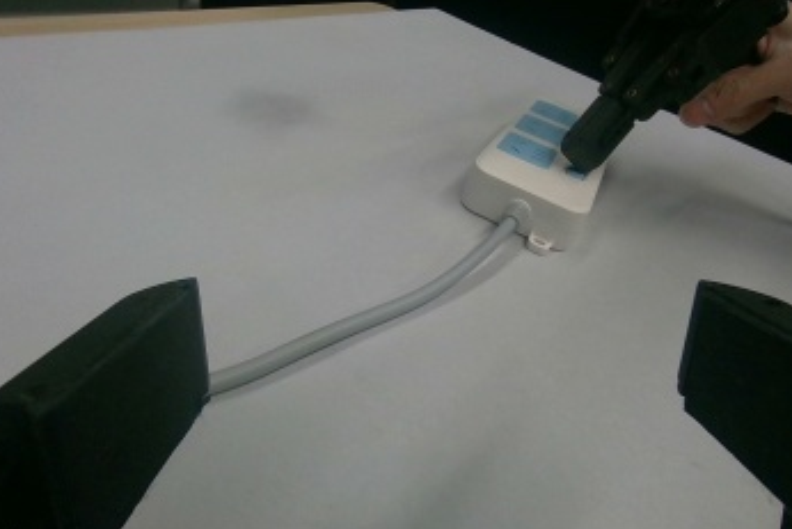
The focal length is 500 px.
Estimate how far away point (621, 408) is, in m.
0.209
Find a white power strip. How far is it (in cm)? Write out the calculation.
Location: (523, 170)
Opposite edges: (493, 142), (590, 207)
Apparent size = √((590 − 493)² + (207 − 142)²) = 117 px
Real size ≈ 7.3 cm
Depth = focal length × real size ÷ apparent size = 500 × 7.3 ÷ 117 = 31.2 cm
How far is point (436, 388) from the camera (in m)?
0.197
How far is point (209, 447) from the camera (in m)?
0.160
